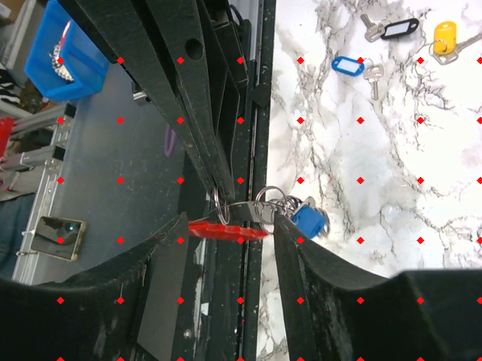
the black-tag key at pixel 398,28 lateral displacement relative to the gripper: Right: 21.0 cm
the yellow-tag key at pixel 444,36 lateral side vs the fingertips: Right
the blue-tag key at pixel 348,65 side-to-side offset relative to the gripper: Right: 15.5 cm
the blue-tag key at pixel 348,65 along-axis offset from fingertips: 30.5 cm
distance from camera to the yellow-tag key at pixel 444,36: 35.3 cm
